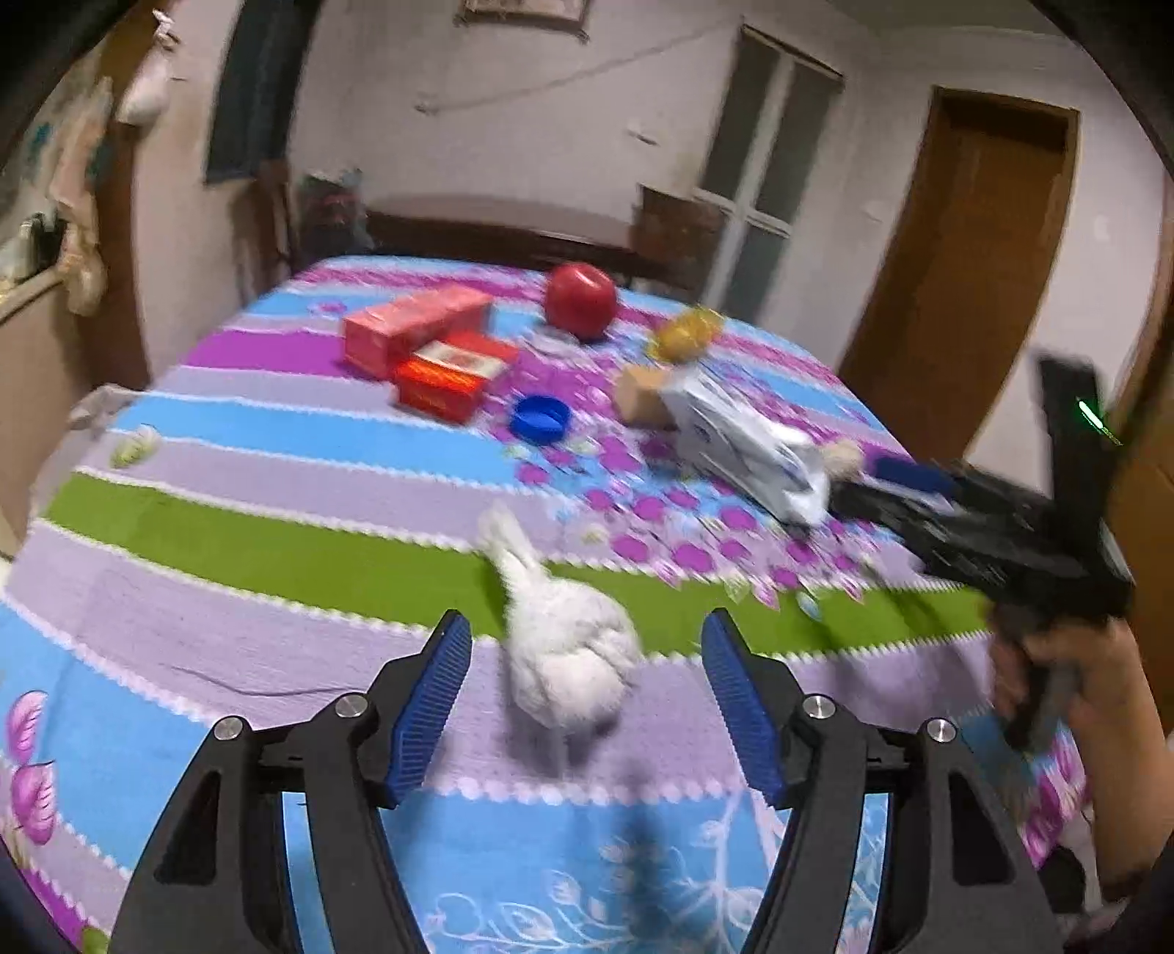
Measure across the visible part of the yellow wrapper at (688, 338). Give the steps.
True span ≈ 5.0 cm
Edges: (666, 320), (704, 352)
Span in the image = √((704 - 666)² + (352 - 320)²) = 50 px
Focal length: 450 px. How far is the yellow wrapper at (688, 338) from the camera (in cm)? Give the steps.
Distance from the camera = focal length · true span / span in the image = 450 · 5.0 / 50 = 45.0 cm
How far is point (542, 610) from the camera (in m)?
0.142
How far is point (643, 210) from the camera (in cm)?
172.4
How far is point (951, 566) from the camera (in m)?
0.136
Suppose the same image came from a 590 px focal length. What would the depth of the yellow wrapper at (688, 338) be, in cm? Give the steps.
Distance from the camera = focal length · true span / span in the image = 590 · 5.0 / 50 = 59.0 cm
